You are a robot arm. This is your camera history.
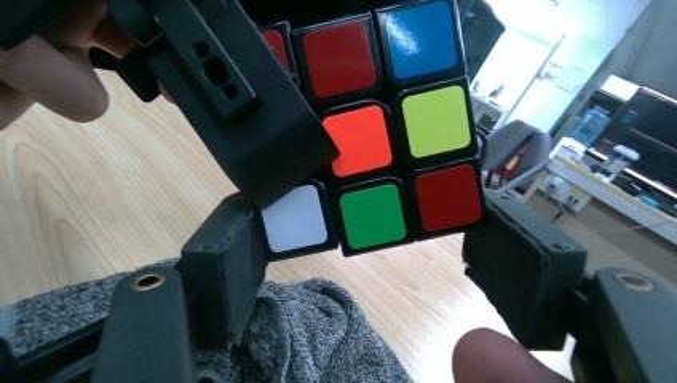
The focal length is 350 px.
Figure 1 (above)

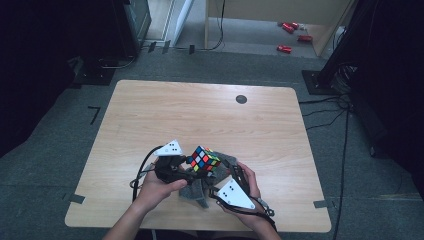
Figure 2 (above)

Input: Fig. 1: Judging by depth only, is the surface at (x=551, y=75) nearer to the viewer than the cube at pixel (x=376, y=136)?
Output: no
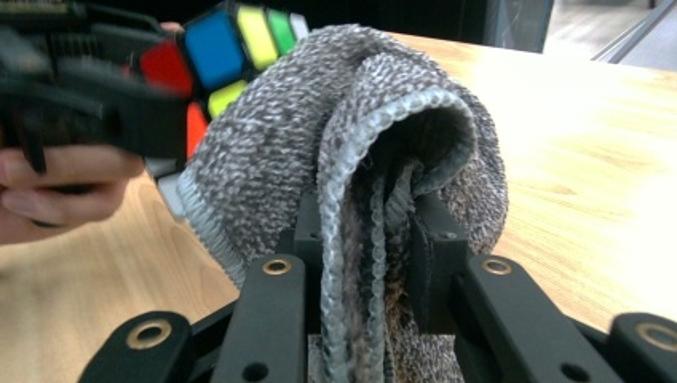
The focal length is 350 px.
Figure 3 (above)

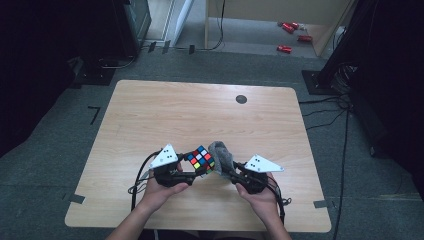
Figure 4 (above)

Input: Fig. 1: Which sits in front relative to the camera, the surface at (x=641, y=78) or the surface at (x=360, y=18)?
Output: the surface at (x=360, y=18)
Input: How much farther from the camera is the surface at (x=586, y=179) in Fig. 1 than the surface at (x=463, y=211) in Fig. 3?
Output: 123.0cm
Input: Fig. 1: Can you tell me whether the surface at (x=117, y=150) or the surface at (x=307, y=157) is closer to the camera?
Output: the surface at (x=307, y=157)
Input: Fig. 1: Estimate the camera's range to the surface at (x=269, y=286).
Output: around 16.5cm
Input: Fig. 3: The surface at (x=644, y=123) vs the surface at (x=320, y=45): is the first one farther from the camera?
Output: yes
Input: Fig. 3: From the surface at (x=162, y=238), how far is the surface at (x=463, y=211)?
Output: around 24.7cm
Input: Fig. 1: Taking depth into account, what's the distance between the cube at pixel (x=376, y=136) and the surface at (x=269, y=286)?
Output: around 11.0cm
